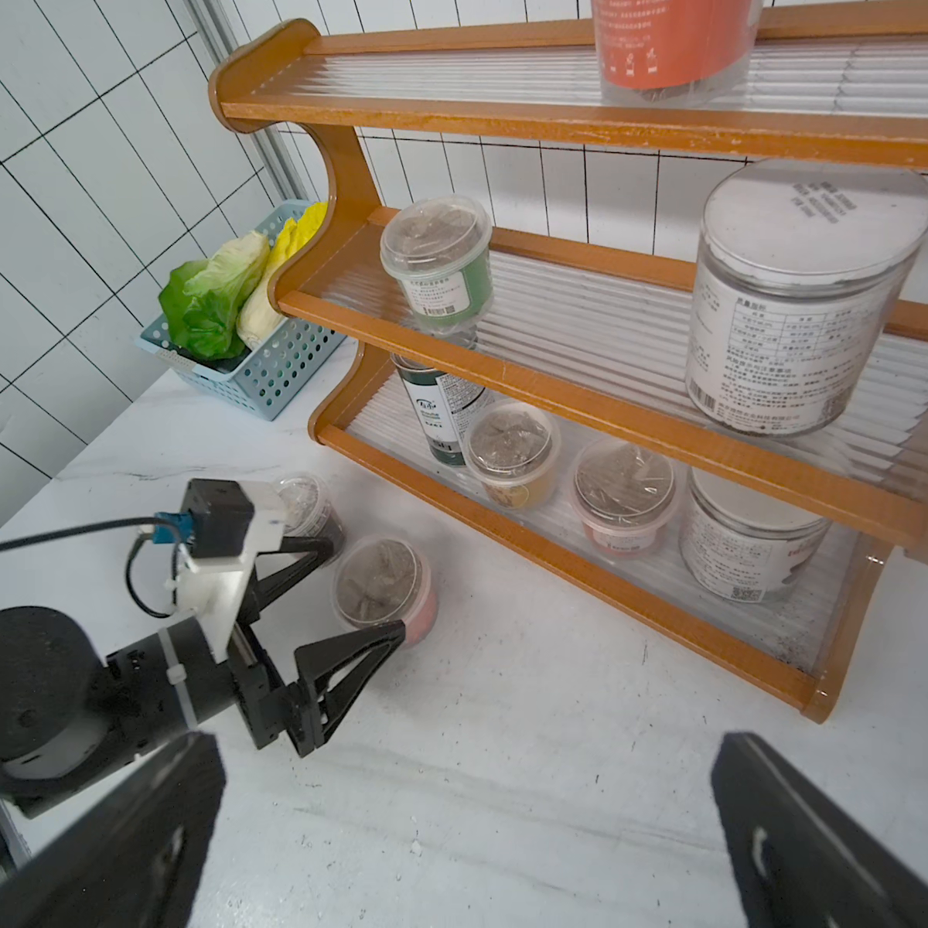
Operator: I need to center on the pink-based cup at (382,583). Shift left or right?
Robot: left
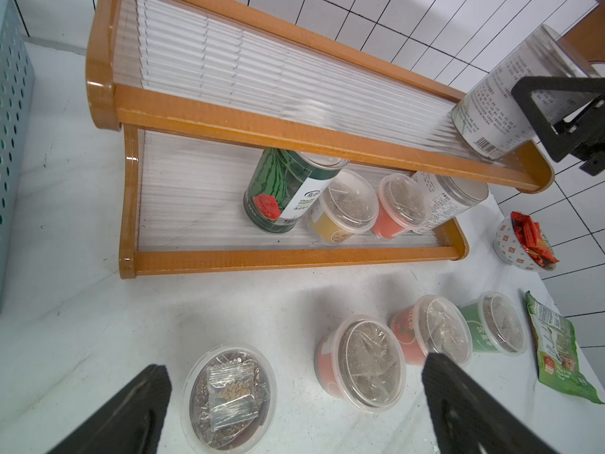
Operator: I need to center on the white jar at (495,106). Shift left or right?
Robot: right
